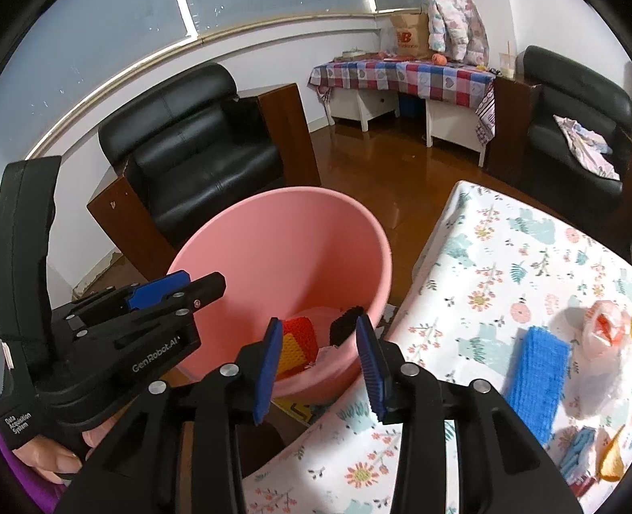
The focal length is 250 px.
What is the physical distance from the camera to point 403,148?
4.425 ft

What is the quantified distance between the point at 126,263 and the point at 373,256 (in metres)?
1.63

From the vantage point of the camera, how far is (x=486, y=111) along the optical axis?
0.79 meters

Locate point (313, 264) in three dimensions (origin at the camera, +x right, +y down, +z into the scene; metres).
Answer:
(-0.004, 0.010, 0.355)

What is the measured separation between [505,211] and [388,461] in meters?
0.28

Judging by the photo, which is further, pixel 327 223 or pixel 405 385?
pixel 327 223

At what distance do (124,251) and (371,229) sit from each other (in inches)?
35.47

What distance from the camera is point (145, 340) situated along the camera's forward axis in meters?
0.08

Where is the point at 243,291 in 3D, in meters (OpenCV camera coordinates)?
(-0.102, 0.047, 0.335)

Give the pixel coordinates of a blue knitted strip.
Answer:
[535, 381]

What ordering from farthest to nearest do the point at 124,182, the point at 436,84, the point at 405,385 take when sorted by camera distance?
1. the point at 436,84
2. the point at 124,182
3. the point at 405,385

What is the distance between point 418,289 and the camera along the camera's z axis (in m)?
0.20

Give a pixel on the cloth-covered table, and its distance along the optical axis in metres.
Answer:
(499, 276), 0.187 metres

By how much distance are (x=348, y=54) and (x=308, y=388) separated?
6.856ft

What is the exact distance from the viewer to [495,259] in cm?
19.9

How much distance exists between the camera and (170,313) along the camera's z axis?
0.329ft

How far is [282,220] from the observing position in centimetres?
30.3

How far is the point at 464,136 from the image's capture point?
3.493ft

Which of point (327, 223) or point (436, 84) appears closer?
point (327, 223)
